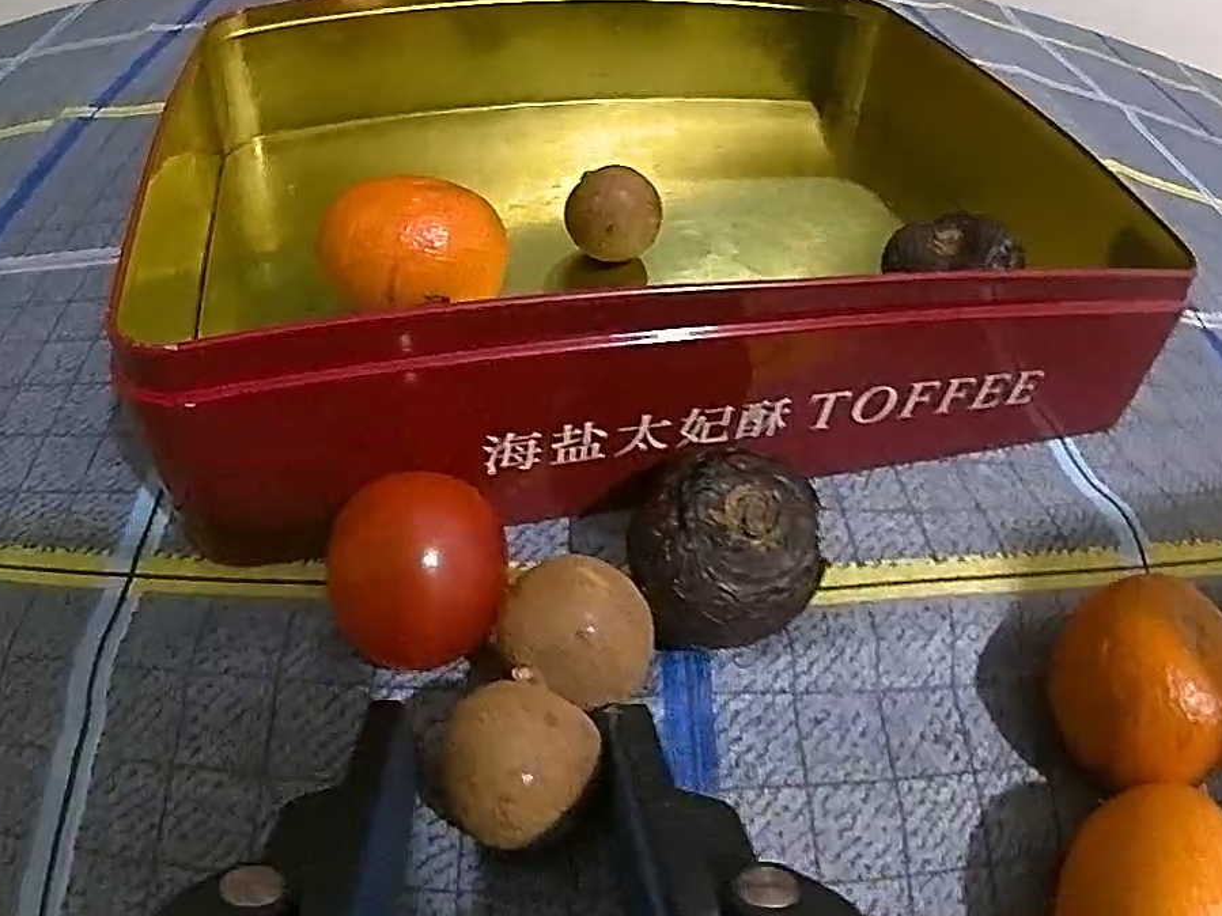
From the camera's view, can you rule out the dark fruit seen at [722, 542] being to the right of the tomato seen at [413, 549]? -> no
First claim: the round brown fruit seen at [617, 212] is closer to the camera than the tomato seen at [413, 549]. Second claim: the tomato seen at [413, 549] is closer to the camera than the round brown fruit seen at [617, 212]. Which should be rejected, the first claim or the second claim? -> the first claim
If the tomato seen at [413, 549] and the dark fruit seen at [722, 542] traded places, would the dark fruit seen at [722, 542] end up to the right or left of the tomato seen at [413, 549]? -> left
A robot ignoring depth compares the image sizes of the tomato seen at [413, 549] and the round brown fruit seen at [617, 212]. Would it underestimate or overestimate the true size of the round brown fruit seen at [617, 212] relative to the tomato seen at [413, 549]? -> underestimate
